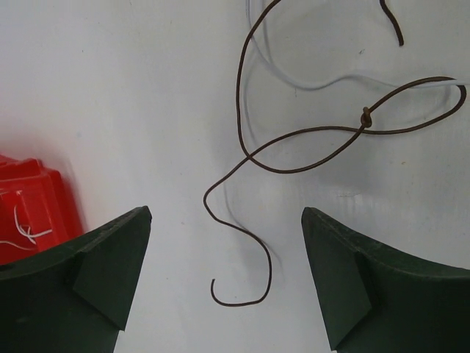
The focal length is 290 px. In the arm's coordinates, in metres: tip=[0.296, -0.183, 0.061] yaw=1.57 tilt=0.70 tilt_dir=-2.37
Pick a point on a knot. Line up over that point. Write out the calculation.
Knot: at (366, 120)
Going straight down, the gripper lands at: (262, 182)
Error right in the image: about 0.055 m
Error up in the image: about 0.045 m
Image right, in the arm's axes = (cos(yaw), sin(yaw)) = (cos(1.57), sin(1.57)) = (0.001, 1.000)
Image up, in the arm's axes = (-sin(yaw), cos(yaw)) = (-1.000, 0.001)
Move = error right * image right + error up * image up = 0.055 * (0.001, 1.000) + 0.045 * (-1.000, 0.001) = (-0.045, 0.055) m
Target = tip + move = (0.296, -0.183) + (-0.045, 0.055) = (0.251, -0.128) m
Distance to move = sqrt((-0.045)^2 + 0.055^2) = 0.071 m
Lined up before the move (within 0.02 m)? 0.071 >= 0.02, so no
